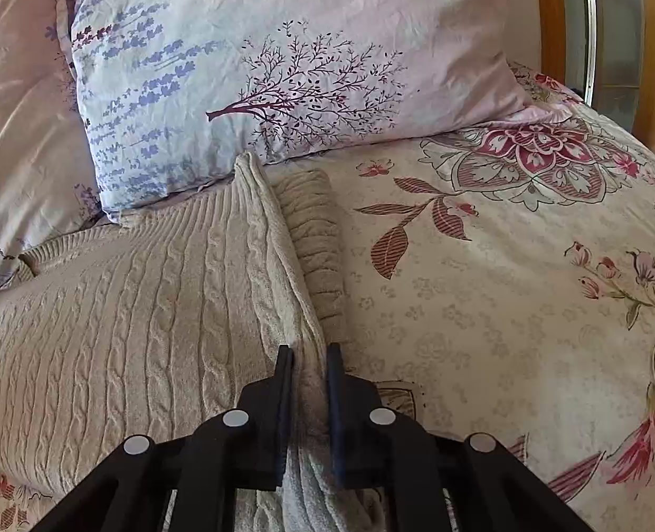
Which sits closer to the camera, the surface at <135, 448> or the surface at <398, 263>, in this frame? the surface at <135, 448>
Any idea how far the surface at <420, 109> is from the sweater at <127, 327>? Measure in inches. 9.3 inches
Estimate how far from the lens the sweater at <127, 327> is. Measure in inches. 5.8 inches
Give me the direct distance from the surface at <210, 449> to the surface at <323, 12>. Measure in inches. 9.5 inches
Tell me how far into the scene the surface at <564, 154> sits, measured from the camera. Measure in inches. 7.5 inches
At what distance from the camera does the surface at <420, 109> appear? Measure in inches. 8.3 inches
Please tell me the depth of the surface at <323, 12> as seen from the camera. Measure in inches. 6.8 inches
Does the camera see the surface at <210, 449> at a greater distance than the surface at <434, 257>? Answer yes or no. no
